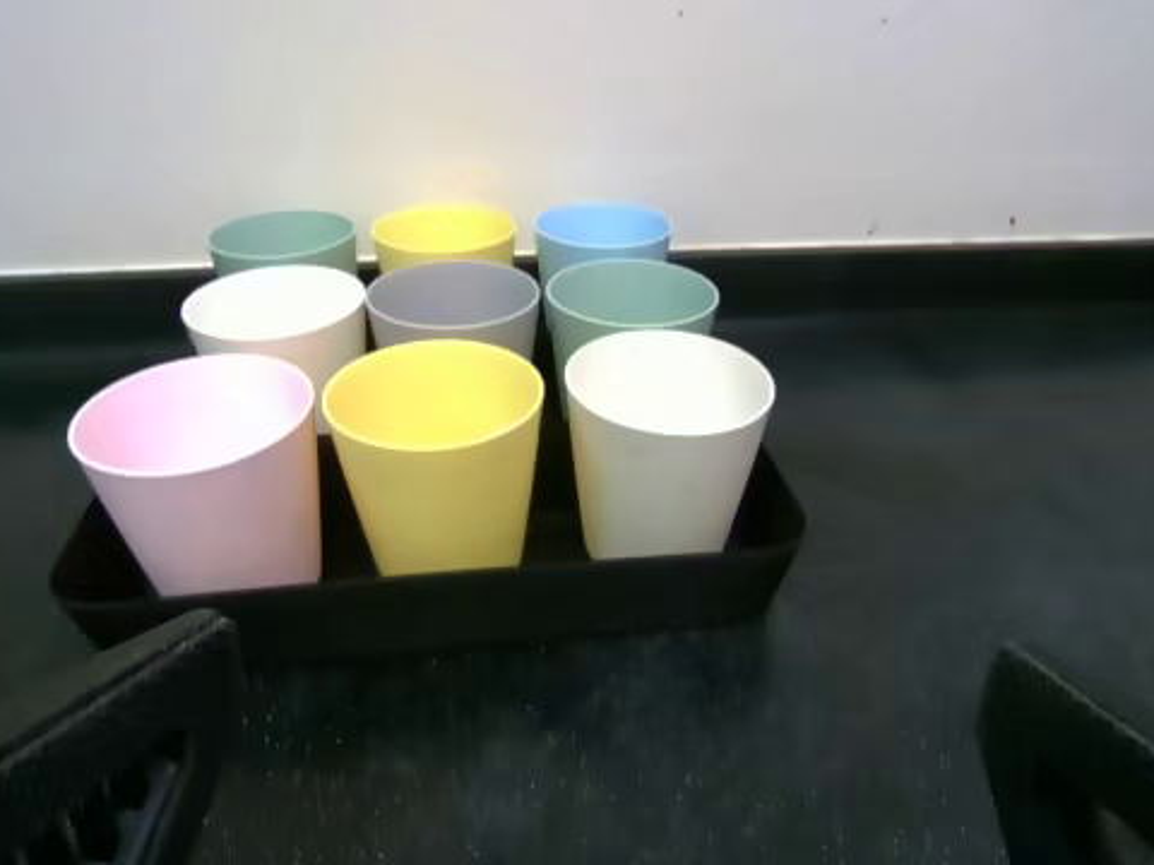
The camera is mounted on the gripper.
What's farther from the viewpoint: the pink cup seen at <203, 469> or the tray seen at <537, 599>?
tray
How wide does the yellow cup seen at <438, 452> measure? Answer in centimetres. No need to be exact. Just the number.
7
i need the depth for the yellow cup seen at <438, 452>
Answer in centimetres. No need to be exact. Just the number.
25
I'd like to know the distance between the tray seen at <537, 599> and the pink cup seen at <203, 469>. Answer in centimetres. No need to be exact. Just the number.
12
